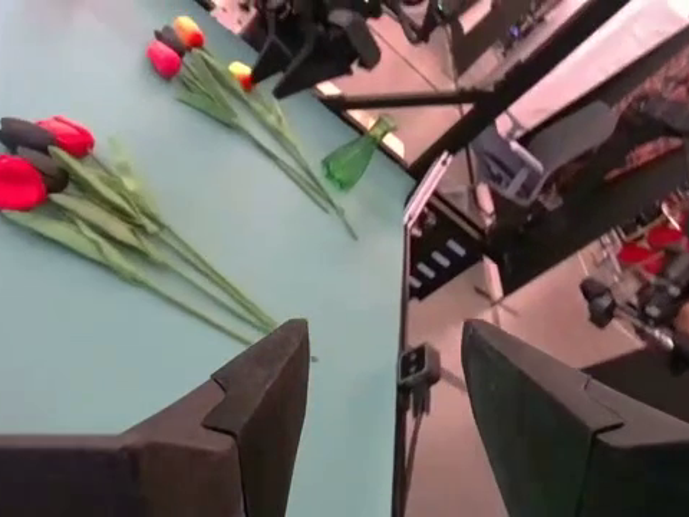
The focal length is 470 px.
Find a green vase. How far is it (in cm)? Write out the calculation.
Location: (353, 158)
Endpoints: (330, 180), (391, 119)
Span in the image = sqrt((391 - 330)**2 + (180 - 119)**2) = 86 px
Actual span ~ 13.0 cm
Depth = focal length * actual span / span in the image = 470 * 13.0 / 86 = 71.0 cm
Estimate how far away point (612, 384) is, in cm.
228.7
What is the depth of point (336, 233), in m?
0.655
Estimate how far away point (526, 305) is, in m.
3.145
